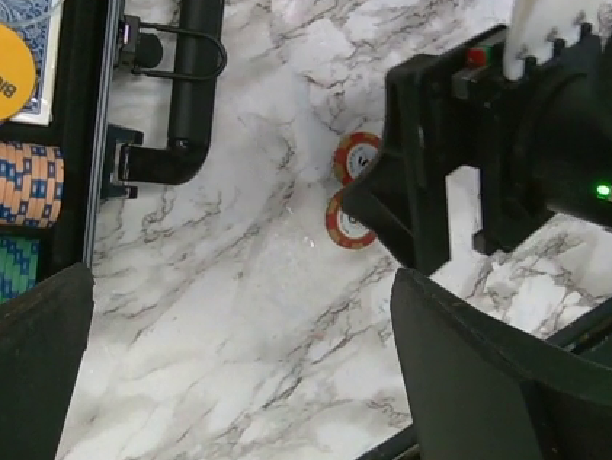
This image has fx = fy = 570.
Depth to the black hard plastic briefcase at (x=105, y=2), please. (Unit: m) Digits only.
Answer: 0.255
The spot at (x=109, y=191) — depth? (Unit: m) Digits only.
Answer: 0.263
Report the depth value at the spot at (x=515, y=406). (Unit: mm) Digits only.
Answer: 81
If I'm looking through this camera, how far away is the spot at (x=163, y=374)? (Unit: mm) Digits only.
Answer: 329
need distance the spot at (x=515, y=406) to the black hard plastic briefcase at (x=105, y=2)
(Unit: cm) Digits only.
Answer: 24.9
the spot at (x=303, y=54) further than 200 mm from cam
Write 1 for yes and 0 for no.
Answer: 1
